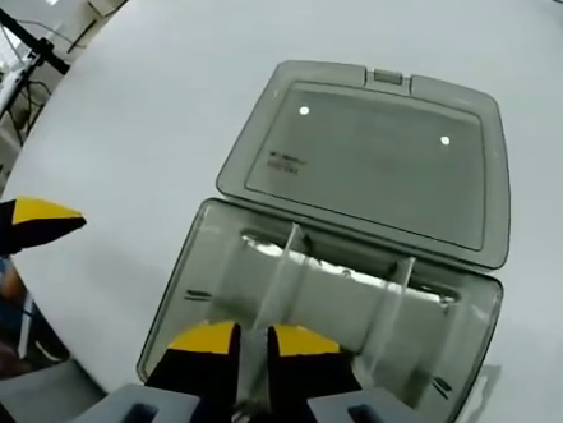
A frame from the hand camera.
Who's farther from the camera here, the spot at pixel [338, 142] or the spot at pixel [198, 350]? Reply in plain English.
As for the spot at pixel [338, 142] and the spot at pixel [198, 350], the farther away is the spot at pixel [338, 142].

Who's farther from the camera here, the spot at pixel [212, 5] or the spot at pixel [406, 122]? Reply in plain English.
As for the spot at pixel [212, 5] and the spot at pixel [406, 122], the farther away is the spot at pixel [212, 5].

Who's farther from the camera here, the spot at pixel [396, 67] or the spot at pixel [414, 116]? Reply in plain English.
As for the spot at pixel [396, 67] and the spot at pixel [414, 116], the farther away is the spot at pixel [396, 67].

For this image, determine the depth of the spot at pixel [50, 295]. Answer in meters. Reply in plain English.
As far as I can tell, the spot at pixel [50, 295] is 0.221 metres from the camera.

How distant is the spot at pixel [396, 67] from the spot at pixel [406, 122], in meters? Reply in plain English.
The spot at pixel [396, 67] lies at a distance from the spot at pixel [406, 122] of about 0.081 metres.

